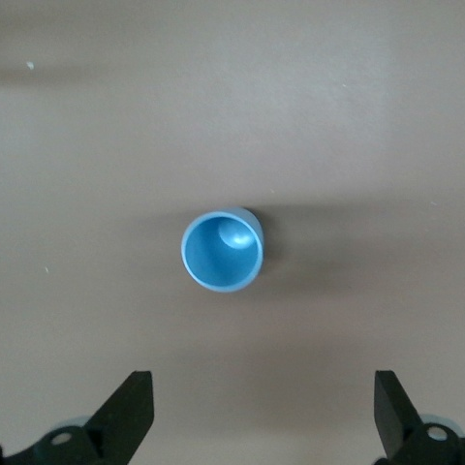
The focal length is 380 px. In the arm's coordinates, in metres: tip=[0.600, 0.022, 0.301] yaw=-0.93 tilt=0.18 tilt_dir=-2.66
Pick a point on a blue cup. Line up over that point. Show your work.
Blue cup: pixel (222, 247)
Going straight down, the gripper lands at: (287, 219)
Error right in the picture ≈ -0.081 m
Error up in the picture ≈ -0.030 m
Picture right, in the arm's axes = (cos(yaw), sin(yaw)) = (cos(-0.93), sin(-0.93)) = (0.598, -0.802)
Picture up, in the arm's axes = (-sin(yaw), cos(yaw)) = (0.802, 0.598)
Move = error right * picture right + error up * picture up = -0.081 * (0.598, -0.802) + (-0.030) * (0.802, 0.598) = (-0.072, 0.047) m
New position = tip + move = (0.600, 0.022) + (-0.072, 0.047) = (0.528, 0.069) m
Length of the move = sqrt((-0.072)^2 + 0.047^2) = 0.086 m
Lined up already (within 0.02 m)? 0.086 >= 0.02, so no
